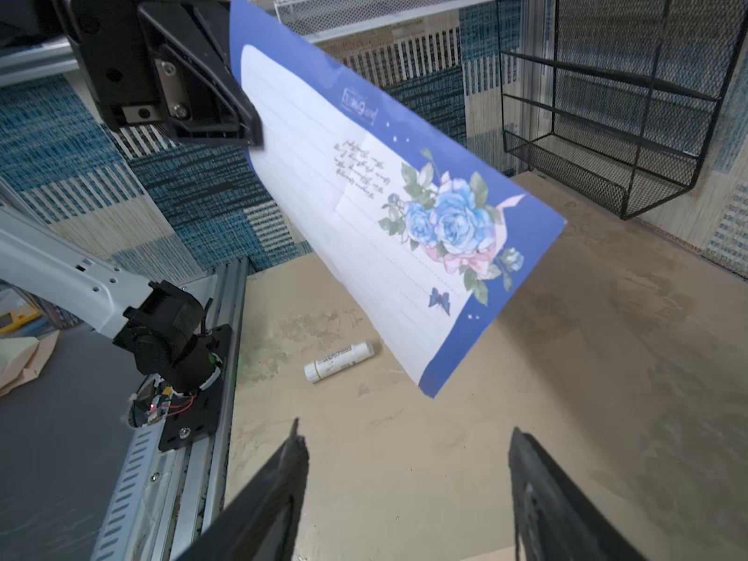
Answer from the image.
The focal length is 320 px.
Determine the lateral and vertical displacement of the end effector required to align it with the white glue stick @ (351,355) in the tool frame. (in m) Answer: 0.078 metres to the left, 0.202 metres down
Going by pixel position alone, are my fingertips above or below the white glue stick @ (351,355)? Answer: below
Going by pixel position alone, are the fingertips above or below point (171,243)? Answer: below
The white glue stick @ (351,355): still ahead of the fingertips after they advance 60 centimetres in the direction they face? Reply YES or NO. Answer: NO
